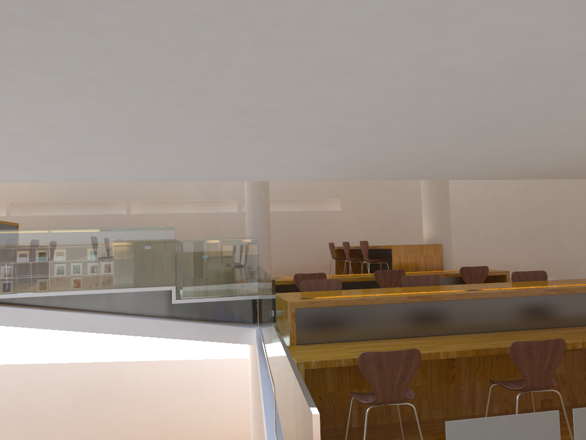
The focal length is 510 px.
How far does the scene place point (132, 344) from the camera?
10055 millimetres

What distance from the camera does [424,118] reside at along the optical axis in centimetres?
97

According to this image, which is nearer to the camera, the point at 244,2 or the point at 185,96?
the point at 244,2

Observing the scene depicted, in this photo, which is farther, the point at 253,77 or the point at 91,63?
the point at 253,77

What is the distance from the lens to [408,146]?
4.08ft

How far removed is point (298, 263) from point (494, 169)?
29.6 ft

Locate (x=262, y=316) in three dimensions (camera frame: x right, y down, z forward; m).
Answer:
(-0.33, 1.04, 5.46)

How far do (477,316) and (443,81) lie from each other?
3.55 meters

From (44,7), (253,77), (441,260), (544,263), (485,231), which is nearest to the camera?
(44,7)

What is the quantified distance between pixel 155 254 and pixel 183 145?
18.3 ft

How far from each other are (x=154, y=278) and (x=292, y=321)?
3.29m

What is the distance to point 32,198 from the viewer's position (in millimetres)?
9764

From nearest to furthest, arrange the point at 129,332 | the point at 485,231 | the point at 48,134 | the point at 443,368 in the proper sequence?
the point at 48,134 < the point at 443,368 < the point at 129,332 < the point at 485,231

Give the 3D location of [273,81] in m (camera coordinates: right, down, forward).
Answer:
(-0.03, -0.20, 0.73)

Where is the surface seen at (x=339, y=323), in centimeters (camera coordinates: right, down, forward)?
(34, 77, 375)

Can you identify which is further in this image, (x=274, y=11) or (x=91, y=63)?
(x=91, y=63)

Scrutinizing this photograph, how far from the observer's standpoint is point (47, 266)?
614 centimetres

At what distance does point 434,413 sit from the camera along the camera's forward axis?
12.4ft

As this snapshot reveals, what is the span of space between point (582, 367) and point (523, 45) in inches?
165

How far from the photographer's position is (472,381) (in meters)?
3.86

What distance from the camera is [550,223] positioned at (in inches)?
302

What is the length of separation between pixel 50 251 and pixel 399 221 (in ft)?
23.7

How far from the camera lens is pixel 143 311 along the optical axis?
6622 mm
